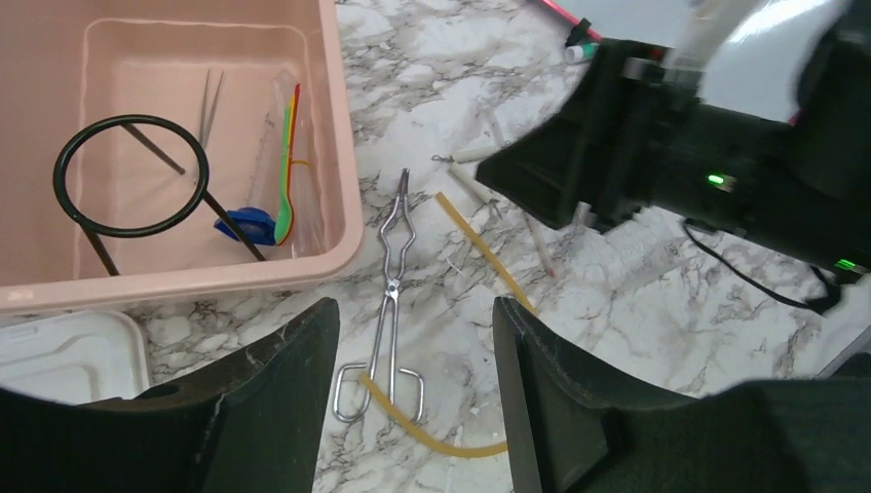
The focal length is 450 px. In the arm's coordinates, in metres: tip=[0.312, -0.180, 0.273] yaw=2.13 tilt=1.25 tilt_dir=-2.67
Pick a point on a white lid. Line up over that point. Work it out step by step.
White lid: at (74, 359)
Going straight down, the gripper lands at: (355, 377)
Offset right in the picture ≈ -0.208 m
Offset up in the picture ≈ 0.007 m
Picture right, in the arm's axes = (cos(yaw), sin(yaw)) = (cos(2.13), sin(2.13)) = (-0.531, 0.848)
Picture up, in the arm's axes = (-sin(yaw), cos(yaw)) = (-0.848, -0.531)
Move = offset right × picture right + offset up × picture up = -0.208 × (-0.531, 0.848) + 0.007 × (-0.848, -0.531) = (0.105, -0.180) m
New position = tip + move = (0.312, -0.180) + (0.105, -0.180) = (0.417, -0.360) m
Length of the move = √(0.105² + (-0.180)²) = 0.208 m
Lined up before moving (within 0.02 m)? 0.208 ≥ 0.02, so no
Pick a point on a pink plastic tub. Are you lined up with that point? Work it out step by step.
Pink plastic tub: at (104, 59)
Going straight down, the gripper lands at: (355, 377)
Offset right in the picture ≈ -0.238 m
Offset up in the picture ≈ 0.263 m
Picture right, in the arm's axes = (cos(yaw), sin(yaw)) = (cos(2.13), sin(2.13)) = (-0.531, 0.848)
Picture up, in the arm's axes = (-sin(yaw), cos(yaw)) = (-0.848, -0.531)
Move = offset right × picture right + offset up × picture up = -0.238 × (-0.531, 0.848) + 0.263 × (-0.848, -0.531) = (-0.097, -0.341) m
New position = tip + move = (0.312, -0.180) + (-0.097, -0.341) = (0.215, -0.521) m
Length of the move = √((-0.097)² + (-0.341)²) = 0.355 m
Lined up (within 0.02 m)? 0.355 ≥ 0.02, so no
